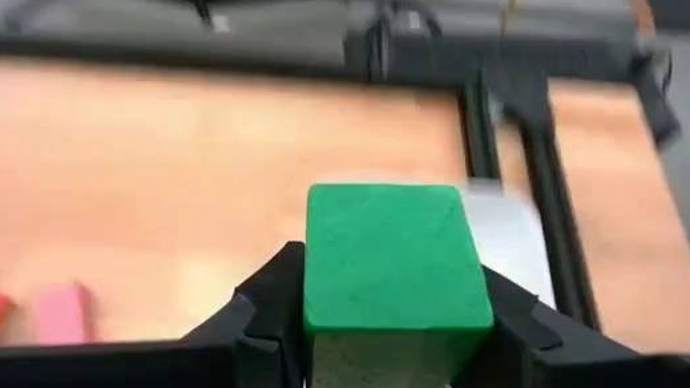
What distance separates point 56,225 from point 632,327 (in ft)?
1.414

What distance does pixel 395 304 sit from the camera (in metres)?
0.071

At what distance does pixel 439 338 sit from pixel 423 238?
17 mm

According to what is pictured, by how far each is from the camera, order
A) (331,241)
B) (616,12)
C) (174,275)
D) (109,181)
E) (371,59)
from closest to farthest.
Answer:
(331,241) < (174,275) < (109,181) < (371,59) < (616,12)

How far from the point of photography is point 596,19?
1759mm

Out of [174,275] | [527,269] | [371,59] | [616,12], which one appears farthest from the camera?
[616,12]

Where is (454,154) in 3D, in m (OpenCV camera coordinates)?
(0.094, -0.034, 0.371)

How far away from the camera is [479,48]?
1.317 ft

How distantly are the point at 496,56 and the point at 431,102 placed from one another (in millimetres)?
78

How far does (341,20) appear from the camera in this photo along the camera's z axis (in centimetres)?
158.2

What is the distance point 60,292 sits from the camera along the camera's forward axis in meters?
0.274

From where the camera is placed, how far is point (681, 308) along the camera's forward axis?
336mm

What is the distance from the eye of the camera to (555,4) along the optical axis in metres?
1.769

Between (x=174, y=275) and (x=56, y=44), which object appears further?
(x=56, y=44)

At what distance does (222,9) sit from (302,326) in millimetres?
1673

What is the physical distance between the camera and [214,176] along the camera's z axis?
0.336 metres

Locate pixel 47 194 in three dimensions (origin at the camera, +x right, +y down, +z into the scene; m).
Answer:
(-0.221, 0.000, 0.313)

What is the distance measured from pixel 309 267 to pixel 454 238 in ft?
0.088

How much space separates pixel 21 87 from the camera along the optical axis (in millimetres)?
348

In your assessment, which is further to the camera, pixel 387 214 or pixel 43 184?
pixel 43 184

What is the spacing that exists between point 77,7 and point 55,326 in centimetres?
158.9

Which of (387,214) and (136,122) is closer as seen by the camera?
(387,214)

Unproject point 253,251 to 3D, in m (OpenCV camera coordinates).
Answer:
(-0.067, 0.042, 0.315)
